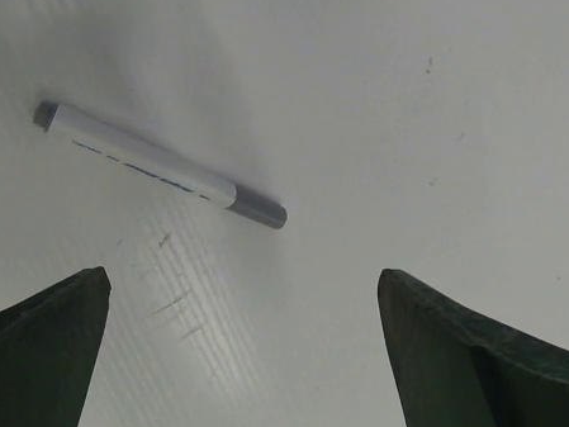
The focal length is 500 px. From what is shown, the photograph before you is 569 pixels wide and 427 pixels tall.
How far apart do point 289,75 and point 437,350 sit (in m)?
0.162

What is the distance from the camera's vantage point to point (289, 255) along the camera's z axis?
10.34 inches

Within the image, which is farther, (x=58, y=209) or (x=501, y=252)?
(x=501, y=252)

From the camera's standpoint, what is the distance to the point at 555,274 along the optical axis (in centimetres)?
34.7

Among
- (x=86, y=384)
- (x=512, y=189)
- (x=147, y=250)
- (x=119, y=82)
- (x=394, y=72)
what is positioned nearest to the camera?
(x=86, y=384)

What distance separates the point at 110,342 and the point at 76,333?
126 millimetres

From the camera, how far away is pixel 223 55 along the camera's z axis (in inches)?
8.61

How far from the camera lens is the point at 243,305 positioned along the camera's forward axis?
0.261 m

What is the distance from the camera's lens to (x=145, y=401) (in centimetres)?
25.6

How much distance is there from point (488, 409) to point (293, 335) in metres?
0.204

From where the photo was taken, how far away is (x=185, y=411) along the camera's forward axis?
0.876ft

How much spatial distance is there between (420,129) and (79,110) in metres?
0.172

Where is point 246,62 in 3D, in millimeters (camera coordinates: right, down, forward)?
(-17, -68, 224)

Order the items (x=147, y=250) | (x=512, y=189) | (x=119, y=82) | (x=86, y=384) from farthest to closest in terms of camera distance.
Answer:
1. (x=512, y=189)
2. (x=147, y=250)
3. (x=119, y=82)
4. (x=86, y=384)

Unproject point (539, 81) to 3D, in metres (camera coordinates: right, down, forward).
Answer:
(0.146, -0.075, 0.290)

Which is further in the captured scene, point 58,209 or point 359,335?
point 359,335

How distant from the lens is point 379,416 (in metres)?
0.326

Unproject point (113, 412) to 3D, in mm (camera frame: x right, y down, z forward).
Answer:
(-89, 104, 251)

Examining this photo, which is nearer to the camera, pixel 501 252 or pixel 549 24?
pixel 549 24

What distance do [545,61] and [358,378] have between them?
21.6 centimetres

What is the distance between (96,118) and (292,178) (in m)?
0.096

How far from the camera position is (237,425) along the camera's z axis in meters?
0.284

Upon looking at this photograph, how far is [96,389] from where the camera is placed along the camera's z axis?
244 millimetres
